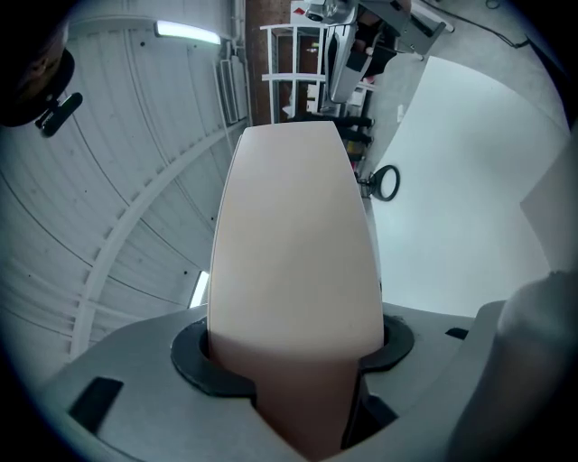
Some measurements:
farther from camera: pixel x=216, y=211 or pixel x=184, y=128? pixel x=216, y=211
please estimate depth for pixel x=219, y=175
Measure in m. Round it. 2.7
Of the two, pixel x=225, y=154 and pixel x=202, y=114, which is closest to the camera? pixel x=202, y=114
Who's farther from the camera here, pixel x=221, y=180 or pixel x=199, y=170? pixel x=221, y=180
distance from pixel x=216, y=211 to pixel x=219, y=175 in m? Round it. 0.8
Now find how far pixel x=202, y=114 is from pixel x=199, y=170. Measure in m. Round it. 1.1
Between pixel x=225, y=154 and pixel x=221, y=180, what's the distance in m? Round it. 0.6
